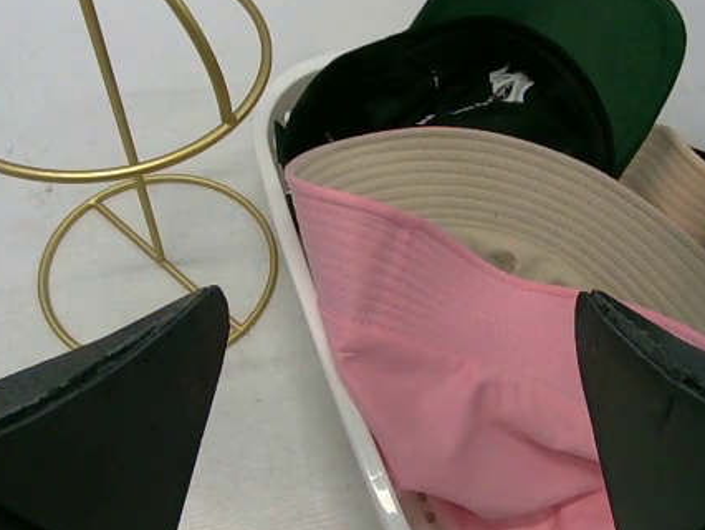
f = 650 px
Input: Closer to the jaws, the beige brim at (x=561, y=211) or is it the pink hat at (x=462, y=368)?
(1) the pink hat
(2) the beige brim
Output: (1)
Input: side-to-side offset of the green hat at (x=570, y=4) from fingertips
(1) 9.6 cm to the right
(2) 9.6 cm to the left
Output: (1)
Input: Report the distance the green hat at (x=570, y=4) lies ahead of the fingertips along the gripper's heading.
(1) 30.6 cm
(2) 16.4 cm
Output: (1)
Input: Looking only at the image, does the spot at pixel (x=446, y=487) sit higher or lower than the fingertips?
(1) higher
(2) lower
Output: (2)
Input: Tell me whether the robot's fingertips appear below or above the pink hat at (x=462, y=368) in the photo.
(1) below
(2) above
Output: (2)
